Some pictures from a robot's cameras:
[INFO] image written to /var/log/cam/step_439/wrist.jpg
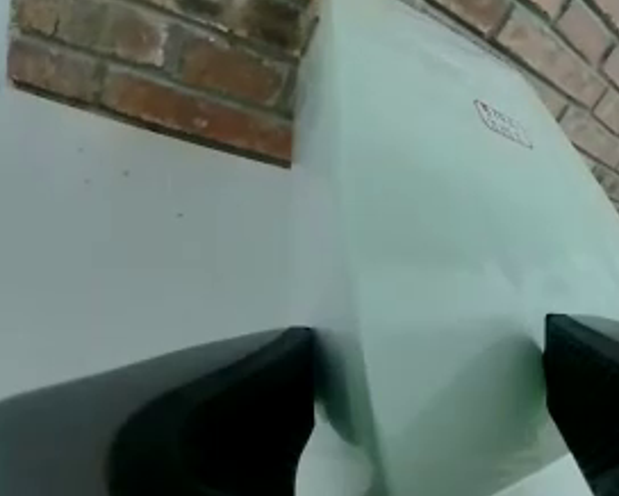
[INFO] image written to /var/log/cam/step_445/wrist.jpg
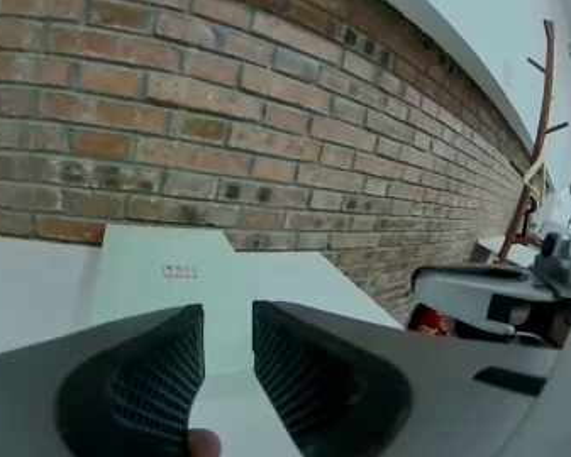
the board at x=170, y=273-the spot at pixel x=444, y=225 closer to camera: The board at x=170, y=273.
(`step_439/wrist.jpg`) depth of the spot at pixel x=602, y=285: 0.106 metres.
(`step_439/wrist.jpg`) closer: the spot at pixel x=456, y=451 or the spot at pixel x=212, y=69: The spot at pixel x=456, y=451.
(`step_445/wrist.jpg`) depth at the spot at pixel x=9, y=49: 0.190 metres.
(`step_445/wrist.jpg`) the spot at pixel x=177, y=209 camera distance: 0.477 metres.
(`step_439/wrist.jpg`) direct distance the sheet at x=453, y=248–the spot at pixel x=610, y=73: 0.499 metres.
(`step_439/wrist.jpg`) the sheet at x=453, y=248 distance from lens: 0.096 metres.
